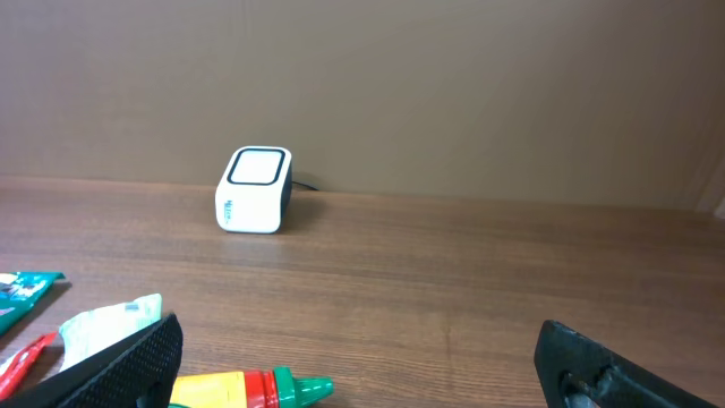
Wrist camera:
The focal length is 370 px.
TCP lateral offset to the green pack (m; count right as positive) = -0.34
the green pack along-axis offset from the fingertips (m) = 0.23
